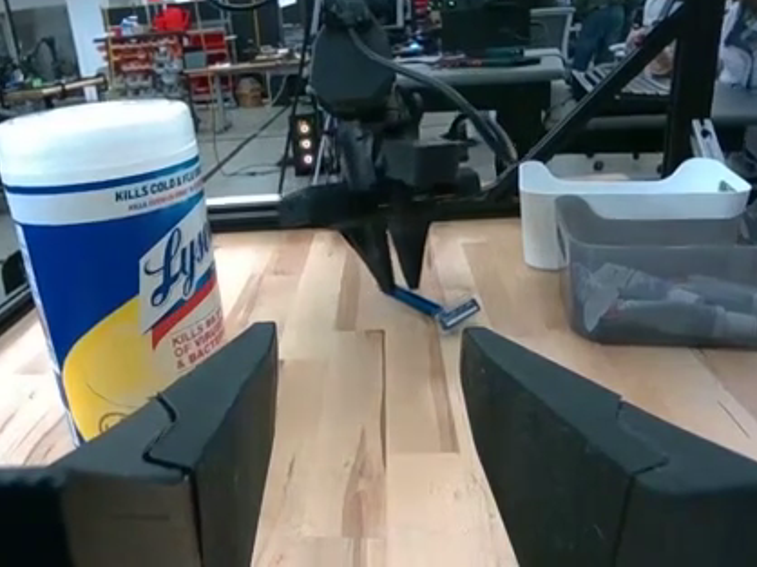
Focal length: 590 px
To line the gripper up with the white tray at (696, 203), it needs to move 10.8 in right.
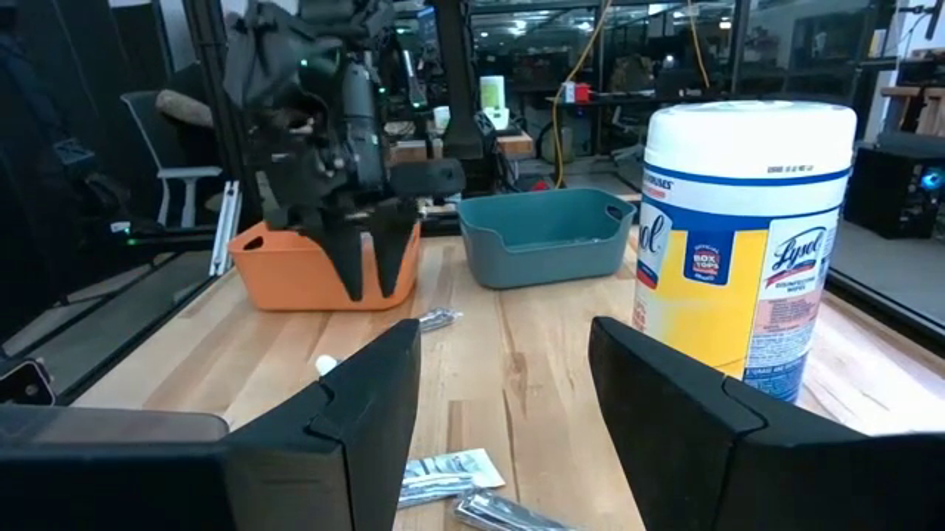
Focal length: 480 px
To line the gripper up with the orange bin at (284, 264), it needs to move 8.1 in left.
